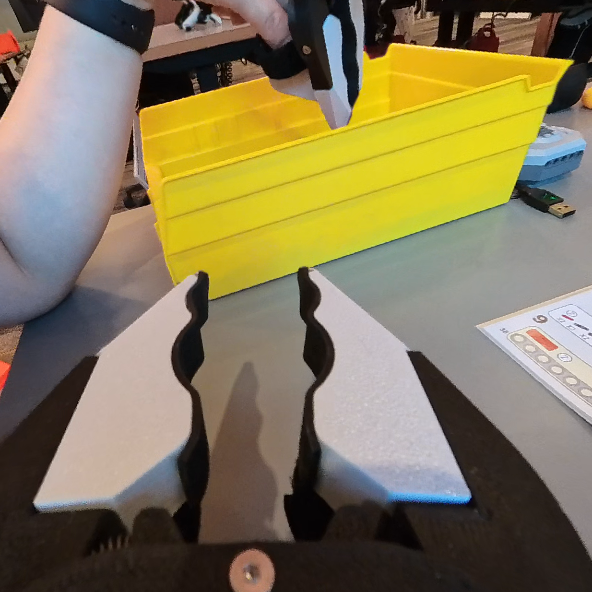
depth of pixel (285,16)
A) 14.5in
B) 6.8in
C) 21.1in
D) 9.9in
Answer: D
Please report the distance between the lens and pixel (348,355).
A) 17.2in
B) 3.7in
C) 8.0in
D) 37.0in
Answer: B
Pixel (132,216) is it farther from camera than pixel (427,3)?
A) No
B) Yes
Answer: A
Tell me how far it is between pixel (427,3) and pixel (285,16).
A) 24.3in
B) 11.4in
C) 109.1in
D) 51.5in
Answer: C
